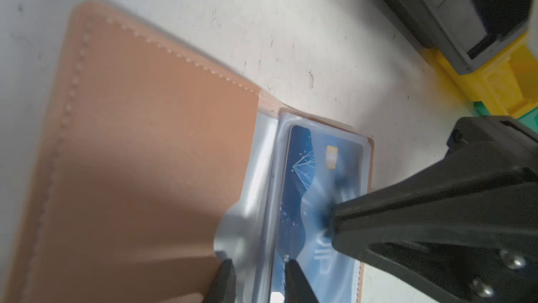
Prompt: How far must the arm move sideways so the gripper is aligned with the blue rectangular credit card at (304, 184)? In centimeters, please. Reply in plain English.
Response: The arm's lateral step to align the jaws with the blue rectangular credit card at (304, 184) is 2.9 centimetres to the right.

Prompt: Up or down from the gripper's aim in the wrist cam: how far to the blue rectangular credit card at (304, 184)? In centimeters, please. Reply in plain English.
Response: For the arm to point straight at the blue rectangular credit card at (304, 184), its up/down shift in the gripper's own frame is 0.9 centimetres up.

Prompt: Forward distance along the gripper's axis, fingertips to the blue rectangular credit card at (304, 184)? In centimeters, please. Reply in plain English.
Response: To be level with the blue rectangular credit card at (304, 184), the gripper must still advance 3.6 centimetres.

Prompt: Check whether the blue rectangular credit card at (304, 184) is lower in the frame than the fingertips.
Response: No.

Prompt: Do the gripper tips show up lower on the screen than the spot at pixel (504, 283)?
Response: No.

